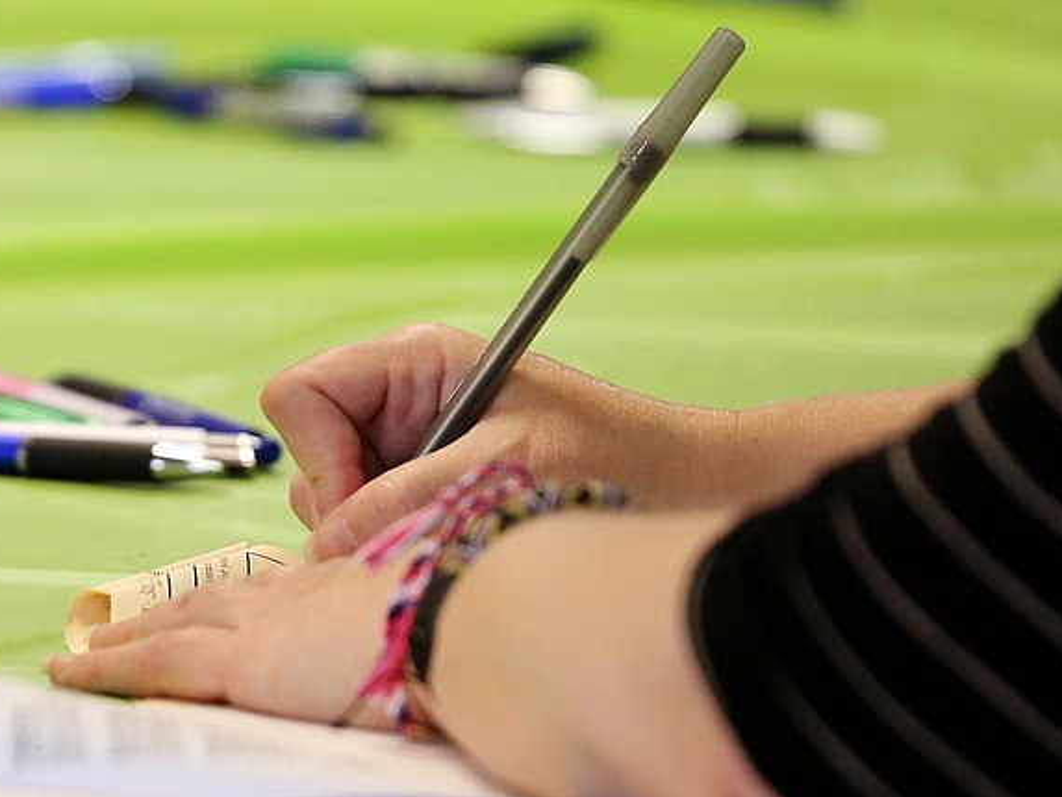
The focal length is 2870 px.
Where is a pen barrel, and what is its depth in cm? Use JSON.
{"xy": [167, 412], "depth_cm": 89.3}
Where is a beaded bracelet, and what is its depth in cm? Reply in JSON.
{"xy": [447, 560], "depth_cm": 63.8}
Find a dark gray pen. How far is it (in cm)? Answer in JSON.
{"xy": [586, 234], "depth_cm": 75.3}
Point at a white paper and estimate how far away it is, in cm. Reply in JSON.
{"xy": [89, 738], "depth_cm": 62.8}
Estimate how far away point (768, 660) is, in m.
0.576
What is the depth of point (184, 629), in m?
0.680
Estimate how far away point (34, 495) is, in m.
0.844
